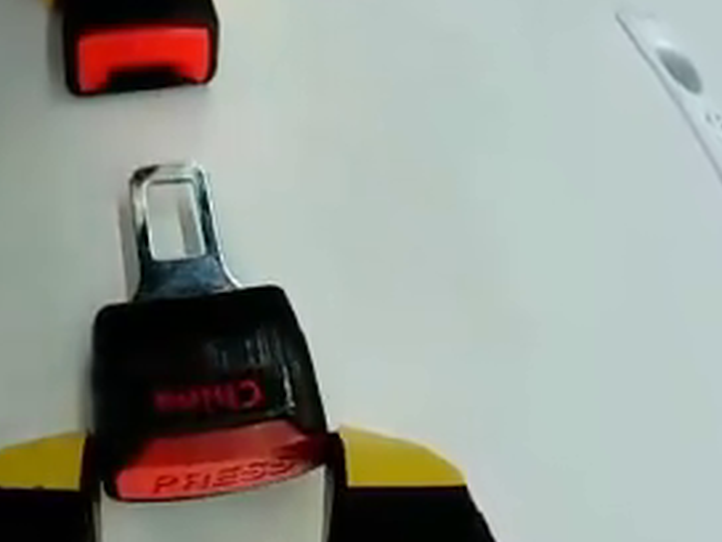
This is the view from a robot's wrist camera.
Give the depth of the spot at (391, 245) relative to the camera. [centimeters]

17.5 centimeters.

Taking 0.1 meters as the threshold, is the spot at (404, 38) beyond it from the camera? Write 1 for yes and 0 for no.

1

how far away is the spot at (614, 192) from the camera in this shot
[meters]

0.226 meters.

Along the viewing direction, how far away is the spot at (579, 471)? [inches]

6.5 inches.

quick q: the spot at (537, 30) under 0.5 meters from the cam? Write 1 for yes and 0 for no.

1

